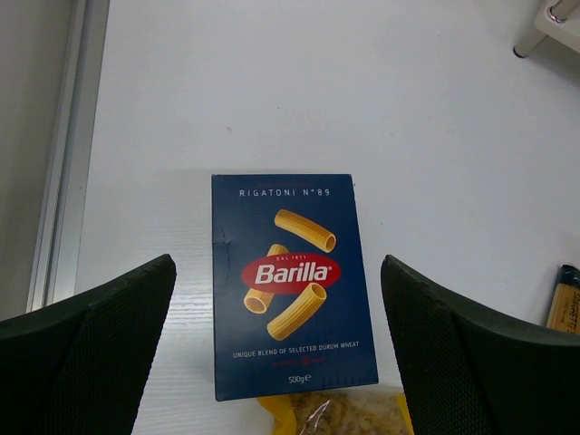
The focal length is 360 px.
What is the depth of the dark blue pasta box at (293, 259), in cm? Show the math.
True span ≈ 18.9 cm
Opposite edges: (292, 175), (296, 392)
Span in pixels = sqrt((296 - 292)^2 + (392 - 175)^2) = 217 px
Depth = focal length * true span / span in pixels = 360 * 18.9 / 217 = 31.4 cm
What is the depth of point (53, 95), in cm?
41.6
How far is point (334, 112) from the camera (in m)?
0.461
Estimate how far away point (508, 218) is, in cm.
45.5
